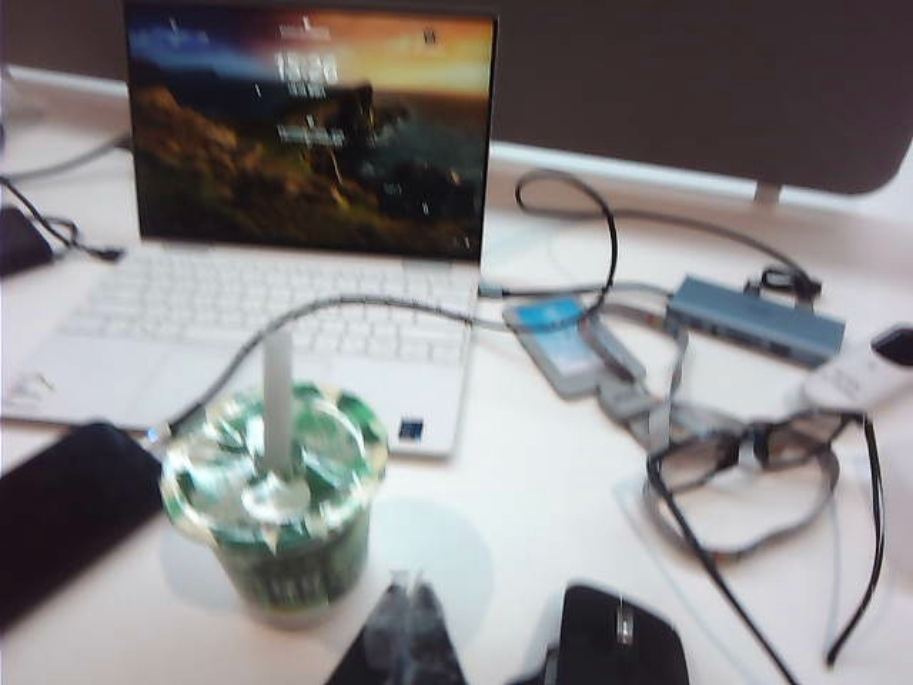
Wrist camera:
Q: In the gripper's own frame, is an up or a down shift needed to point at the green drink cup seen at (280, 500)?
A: Down
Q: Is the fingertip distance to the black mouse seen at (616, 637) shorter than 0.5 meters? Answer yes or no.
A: Yes
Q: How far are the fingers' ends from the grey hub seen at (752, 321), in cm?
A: ~44.0 centimeters
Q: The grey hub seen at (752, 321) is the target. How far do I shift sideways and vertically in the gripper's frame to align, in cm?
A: Right: 21.1 centimeters, then down: 15.5 centimeters
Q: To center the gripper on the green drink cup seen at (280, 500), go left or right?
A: Left
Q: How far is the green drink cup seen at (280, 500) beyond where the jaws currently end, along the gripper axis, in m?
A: ~0.118 meters
